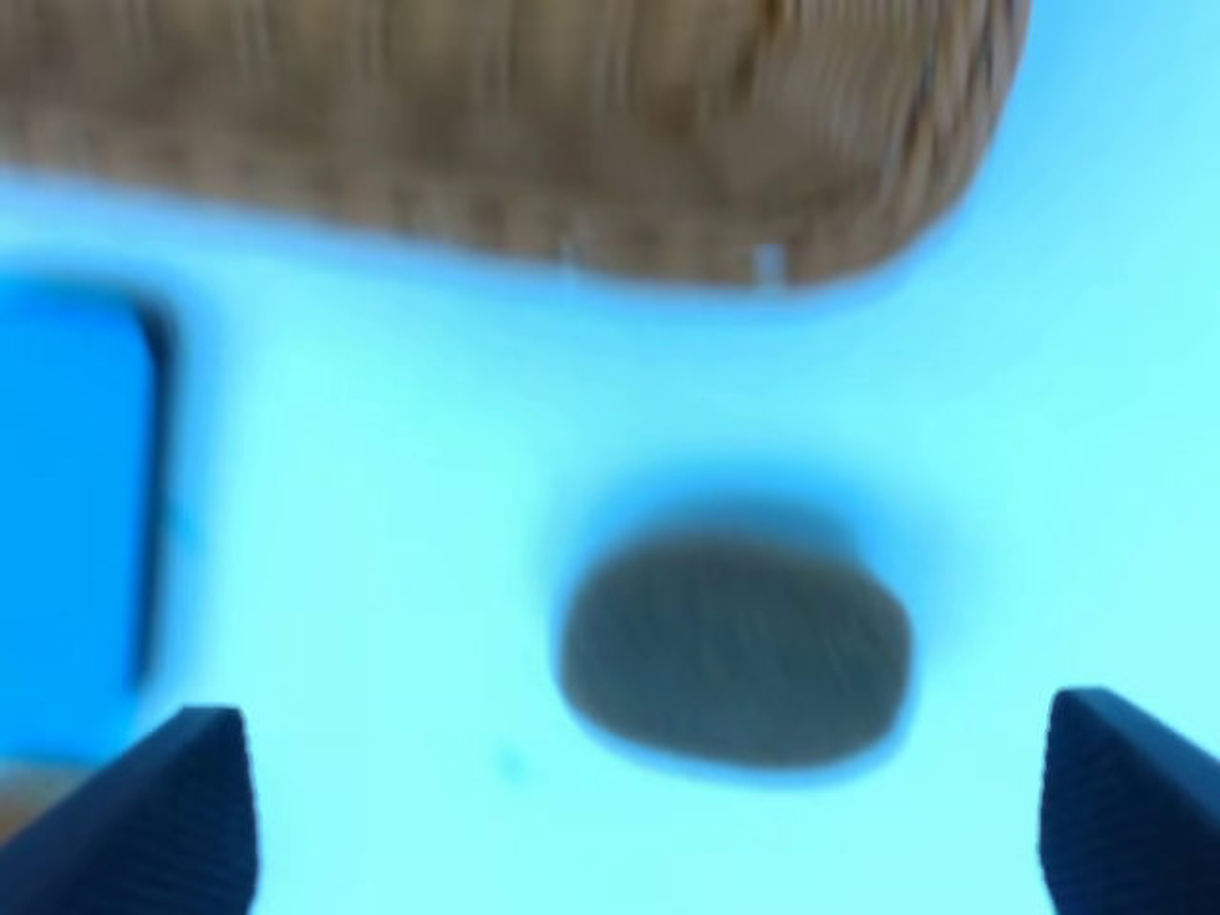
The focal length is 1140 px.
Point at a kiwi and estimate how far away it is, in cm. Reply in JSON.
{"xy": [755, 652], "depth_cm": 24.9}
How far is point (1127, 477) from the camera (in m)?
0.275
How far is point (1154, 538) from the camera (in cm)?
27.9
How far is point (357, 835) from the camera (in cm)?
9.0
